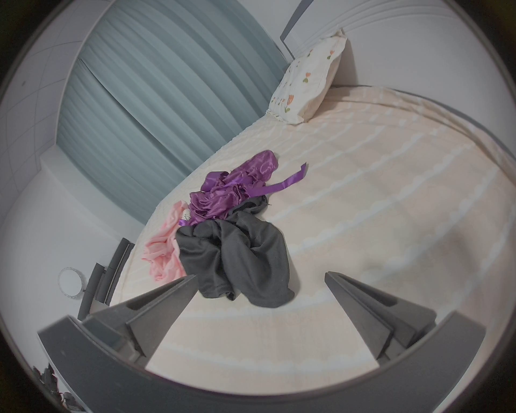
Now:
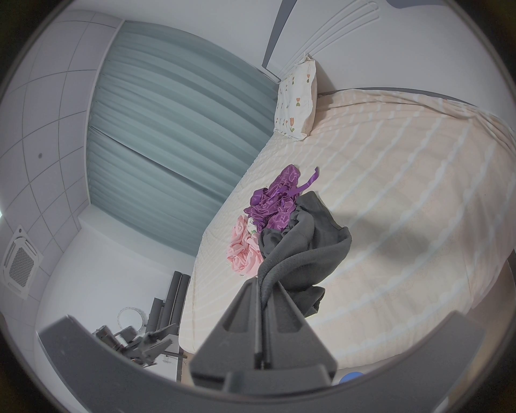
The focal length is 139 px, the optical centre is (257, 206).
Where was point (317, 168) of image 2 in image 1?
[305, 165]
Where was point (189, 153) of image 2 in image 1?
[166, 110]
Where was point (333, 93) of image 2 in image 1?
[354, 86]
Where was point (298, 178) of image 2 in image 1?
[272, 172]
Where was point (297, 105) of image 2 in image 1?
[305, 81]
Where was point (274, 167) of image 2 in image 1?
[249, 149]
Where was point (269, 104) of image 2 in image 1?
[272, 84]
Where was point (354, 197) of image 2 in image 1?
[360, 239]
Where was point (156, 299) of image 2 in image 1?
[97, 265]
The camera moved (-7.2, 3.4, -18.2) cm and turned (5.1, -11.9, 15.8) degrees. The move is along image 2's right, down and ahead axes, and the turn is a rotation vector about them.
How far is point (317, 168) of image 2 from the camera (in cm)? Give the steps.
Same point in image 1: (305, 165)
Lens distortion: small
Without the rotation = (305, 165) rotated by (-5.1, 11.9, -15.8) degrees = (325, 159)
Parallax in y = 159 - 168 = -9 px, too small to triangulate
Estimated depth ~ 46.0 cm
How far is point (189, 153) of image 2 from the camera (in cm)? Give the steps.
Same point in image 1: (166, 110)
Lens distortion: too large to triangulate
Estimated depth ~ 155.5 cm
